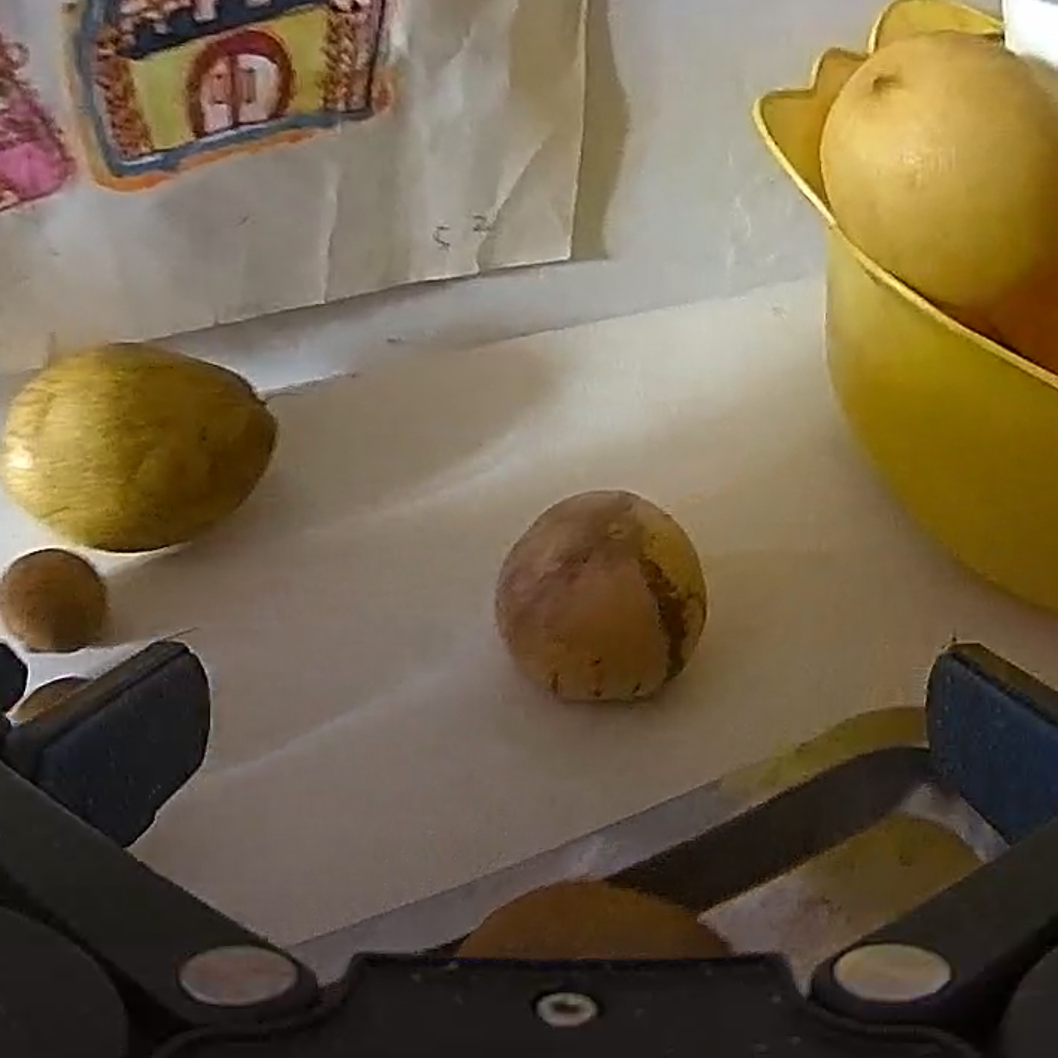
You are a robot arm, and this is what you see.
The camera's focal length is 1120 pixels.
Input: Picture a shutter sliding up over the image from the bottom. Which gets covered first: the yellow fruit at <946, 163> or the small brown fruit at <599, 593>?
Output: the small brown fruit
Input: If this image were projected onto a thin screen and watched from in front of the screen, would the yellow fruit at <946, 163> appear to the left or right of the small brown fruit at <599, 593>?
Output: right
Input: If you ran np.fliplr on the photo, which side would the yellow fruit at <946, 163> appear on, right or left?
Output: left
